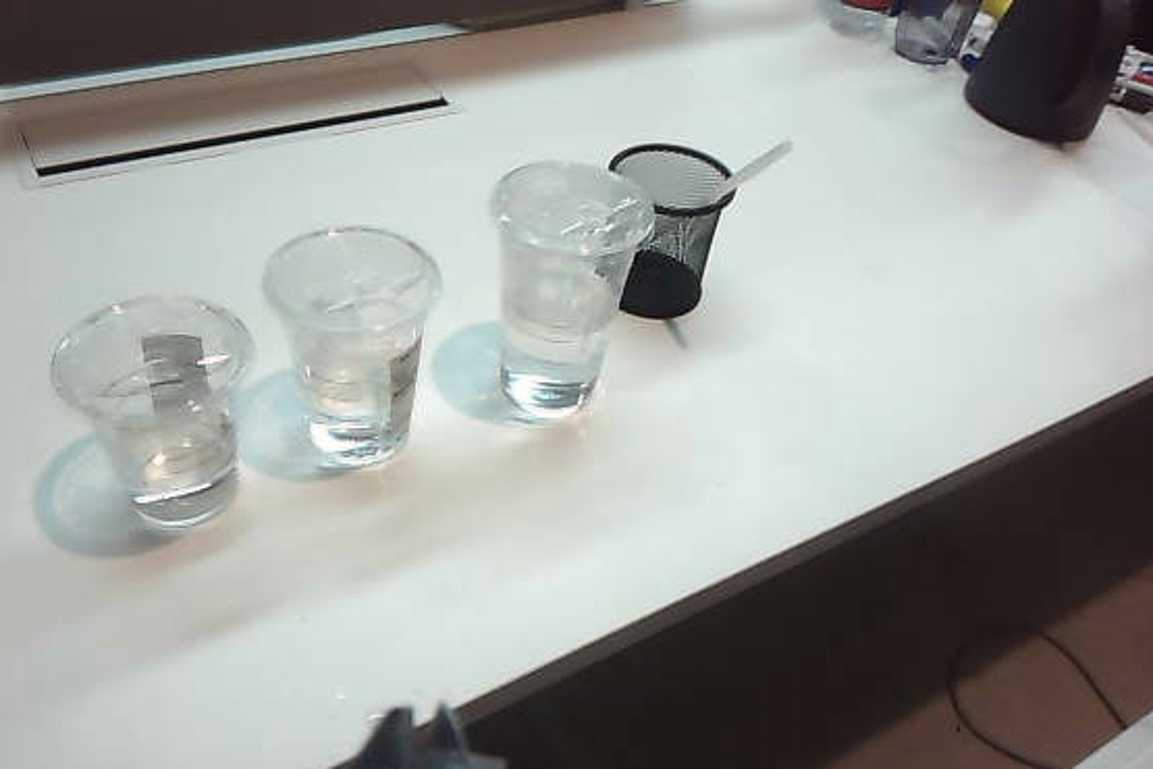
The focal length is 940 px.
- gripper opening for the shortest cup located at (150, 366) (centimeters): 9
- the shortest cup located at (150, 366) depth (from camera) (centimeters): 48
